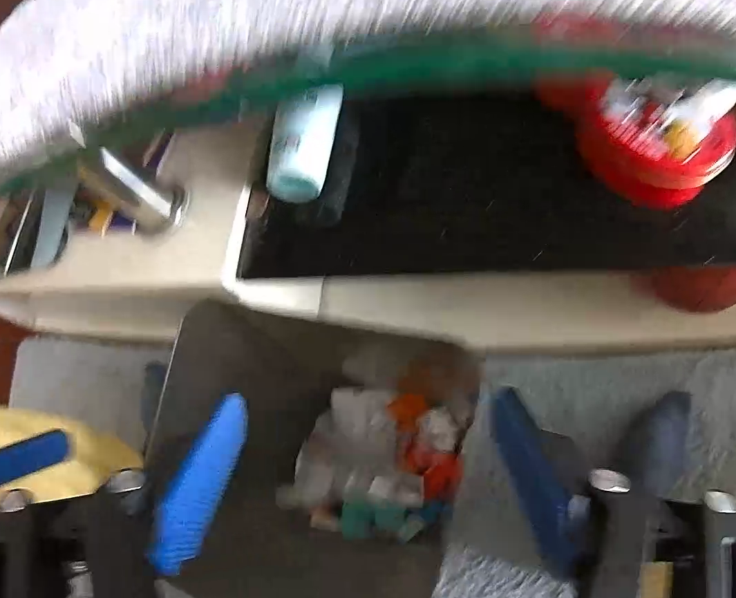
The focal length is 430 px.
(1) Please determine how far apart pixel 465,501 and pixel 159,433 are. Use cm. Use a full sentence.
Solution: A string stretched from pixel 465,501 to pixel 159,433 would measure 29.4 centimetres.
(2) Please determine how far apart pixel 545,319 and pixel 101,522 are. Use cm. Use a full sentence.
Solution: A string stretched from pixel 545,319 to pixel 101,522 would measure 37.1 centimetres.
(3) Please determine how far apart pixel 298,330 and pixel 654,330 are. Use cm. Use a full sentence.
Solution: A string stretched from pixel 298,330 to pixel 654,330 would measure 32.0 centimetres.
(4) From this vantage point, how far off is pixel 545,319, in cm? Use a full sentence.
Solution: By my estimate, pixel 545,319 is 36.6 centimetres from the camera.
